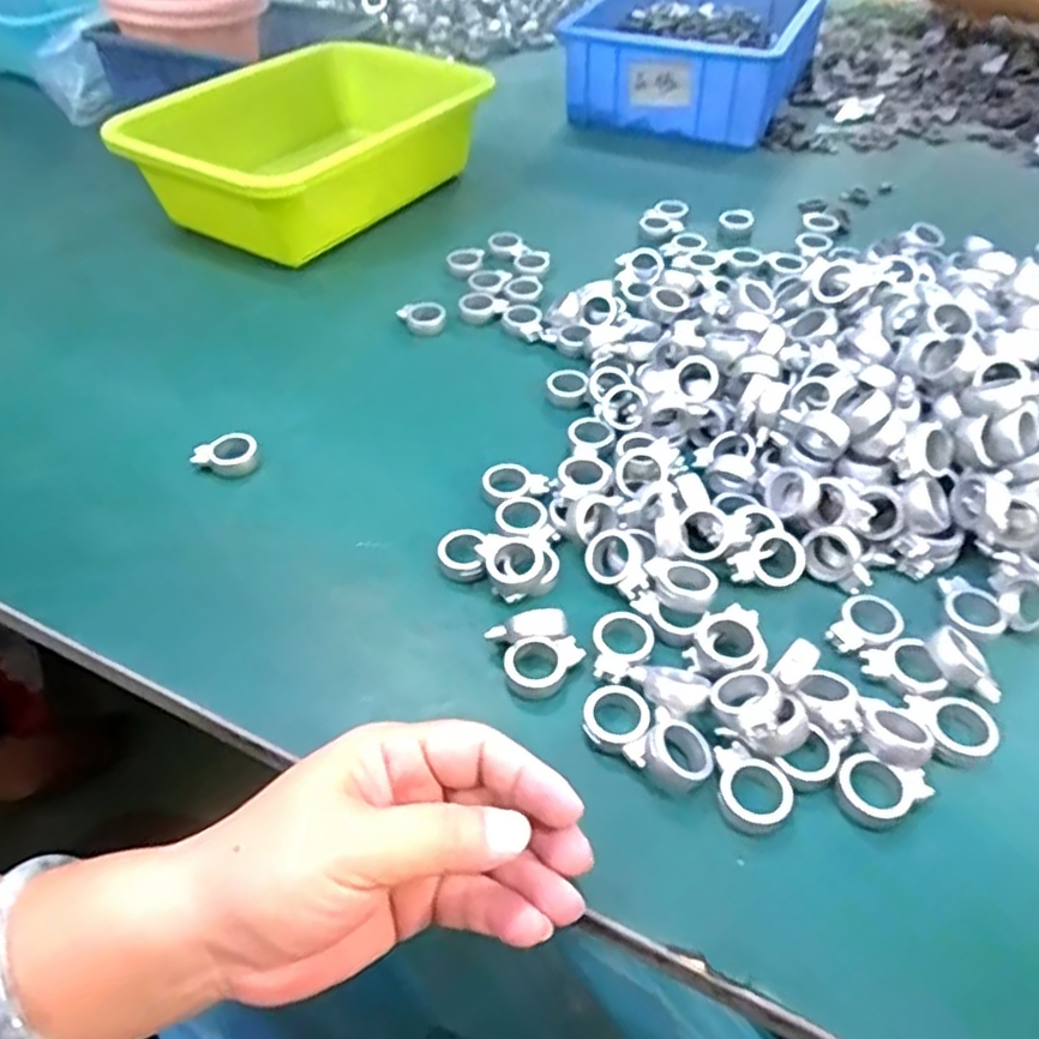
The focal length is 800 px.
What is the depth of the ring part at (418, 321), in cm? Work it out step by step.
Endpoints: (396, 314), (447, 314)
True size ~ 3.4 cm
Size in the image = 447 - 396 = 51 px
Depth = focal length * true size / size in the image = 800 * 3.4 / 51 = 53.3 cm
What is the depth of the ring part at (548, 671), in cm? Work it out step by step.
Endpoints: (503, 655), (584, 655)
True size ~ 3.5 cm
Size in the image = 584 - 503 = 81 px
Depth = focal length * true size / size in the image = 800 * 3.5 / 81 = 34.6 cm
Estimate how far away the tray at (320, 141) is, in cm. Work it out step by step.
Endpoints: (156, 199), (494, 77)
True size ~ 28.9 cm
Size in the image = sqrt((494 - 156)**2 + (199 - 77)**2) = 359 px
Depth = focal length * true size / size in the image = 800 * 28.9 / 359 = 64.4 cm
